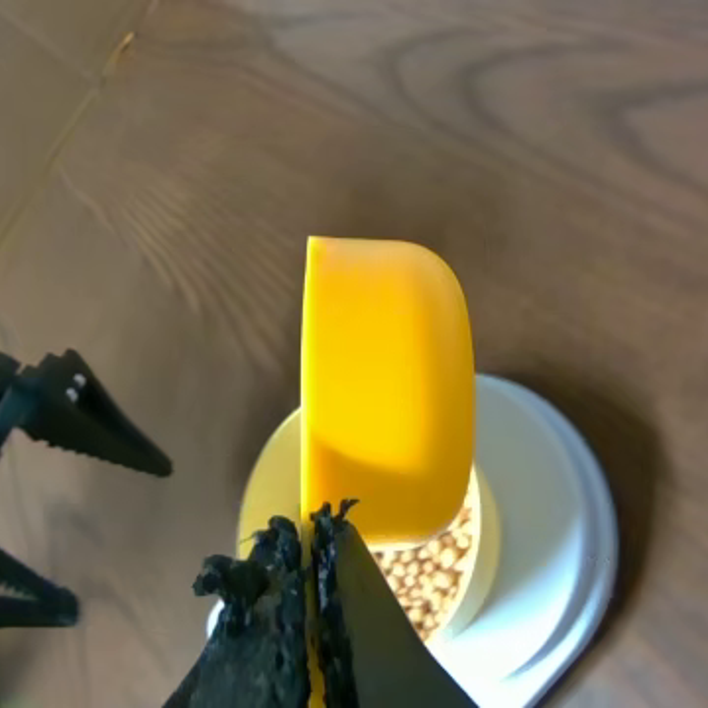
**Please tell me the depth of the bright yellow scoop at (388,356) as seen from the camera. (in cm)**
Around 11.6 cm.

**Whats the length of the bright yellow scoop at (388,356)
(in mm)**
I make the bright yellow scoop at (388,356) about 59 mm.

